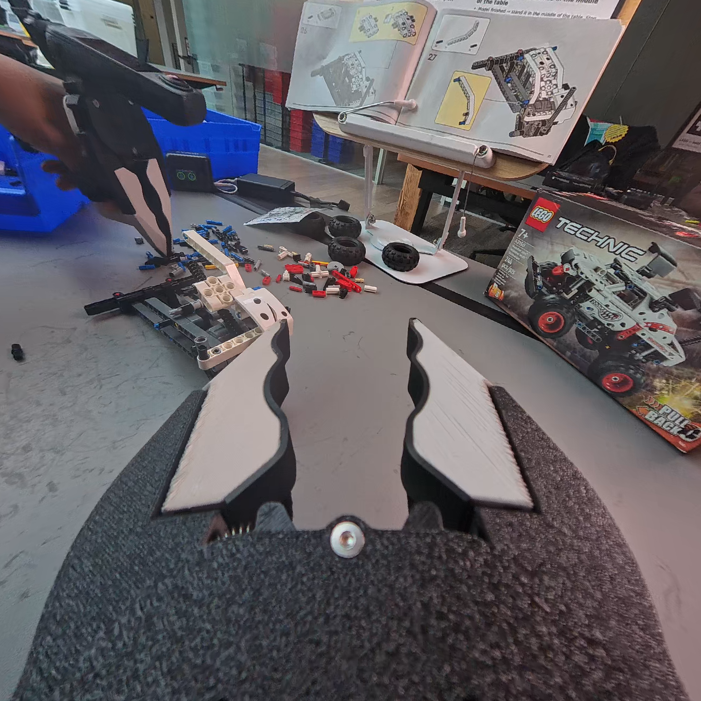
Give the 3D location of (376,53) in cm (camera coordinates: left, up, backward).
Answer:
(-3.3, 37.1, -36.8)

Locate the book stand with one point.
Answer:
[417, 261]

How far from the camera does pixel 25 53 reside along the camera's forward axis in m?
3.042

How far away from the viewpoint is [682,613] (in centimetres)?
16.7

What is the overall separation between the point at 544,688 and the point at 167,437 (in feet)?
0.274

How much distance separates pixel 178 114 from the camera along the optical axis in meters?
0.258

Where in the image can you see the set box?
[614, 303]

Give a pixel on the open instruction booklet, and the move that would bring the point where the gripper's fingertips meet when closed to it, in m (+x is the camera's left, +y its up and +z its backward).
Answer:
(436,64), offset (-0.103, 0.328, -0.199)

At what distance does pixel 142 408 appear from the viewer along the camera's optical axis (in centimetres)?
21.3

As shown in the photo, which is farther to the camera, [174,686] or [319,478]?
[319,478]

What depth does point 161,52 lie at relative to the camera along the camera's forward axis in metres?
4.519

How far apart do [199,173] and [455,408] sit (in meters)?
0.666

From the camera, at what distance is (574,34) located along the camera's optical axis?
0.300 meters

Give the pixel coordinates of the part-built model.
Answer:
(212,307)

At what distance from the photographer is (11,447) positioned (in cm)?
17.9

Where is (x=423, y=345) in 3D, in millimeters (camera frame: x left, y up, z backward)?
(-28, 2, -112)

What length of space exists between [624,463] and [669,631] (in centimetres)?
11.3

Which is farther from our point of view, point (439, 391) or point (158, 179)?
point (158, 179)

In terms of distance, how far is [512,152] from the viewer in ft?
1.082

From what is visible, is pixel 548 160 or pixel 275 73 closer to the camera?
pixel 548 160

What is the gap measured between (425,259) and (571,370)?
264 millimetres
